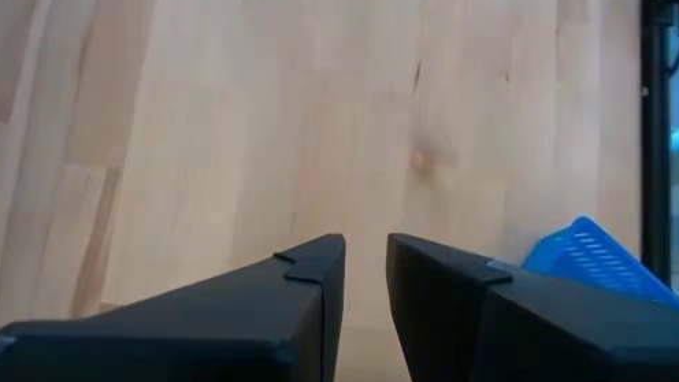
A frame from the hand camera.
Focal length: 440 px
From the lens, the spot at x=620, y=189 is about 46cm away.
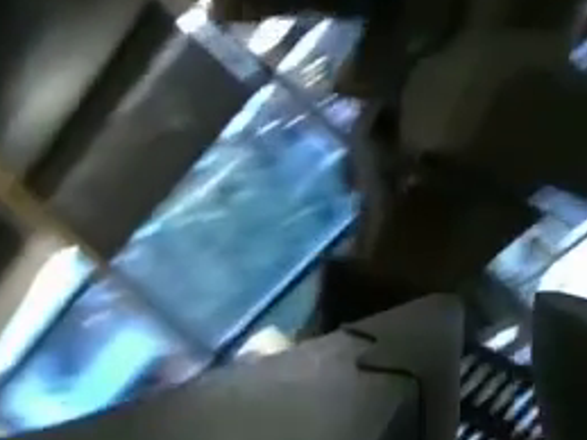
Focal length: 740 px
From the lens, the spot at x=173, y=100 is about 317cm away.
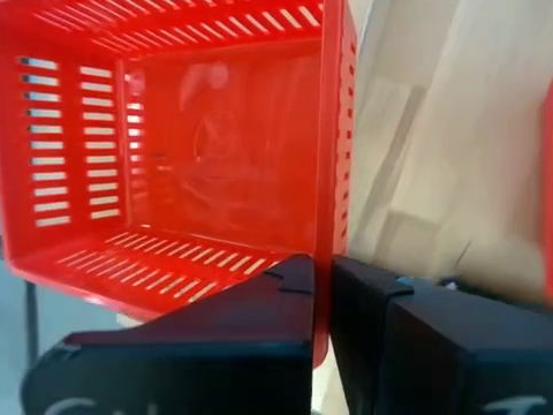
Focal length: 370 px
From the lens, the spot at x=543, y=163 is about 28cm away.
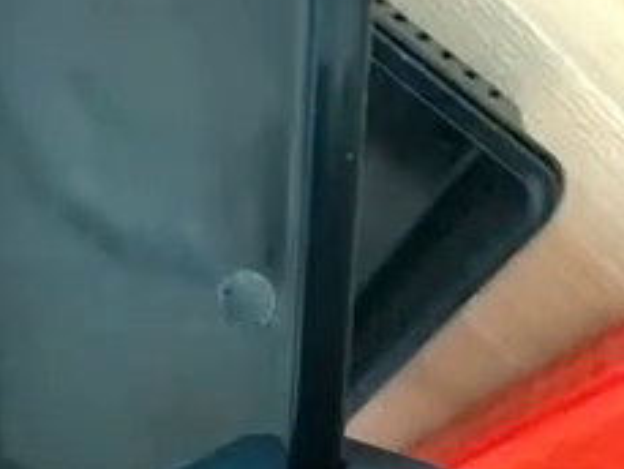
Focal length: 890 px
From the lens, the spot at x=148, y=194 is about 15cm away.
